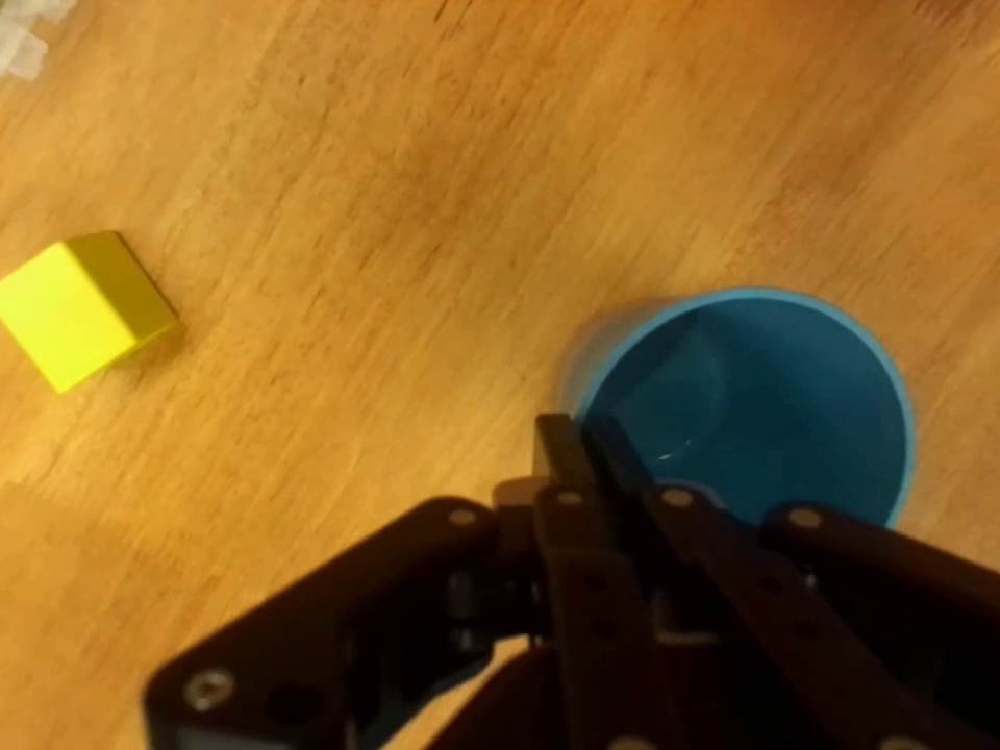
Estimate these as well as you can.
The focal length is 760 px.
### Would denying that the small yellow block at pixel (79, 305) is to the left of the blue cup at pixel (731, 383) be a mistake?
yes

### If a robot asked for the item further right, in the camera's view, chose wrongly, which did it take, the blue cup at pixel (731, 383) or the small yellow block at pixel (79, 305)?
the small yellow block

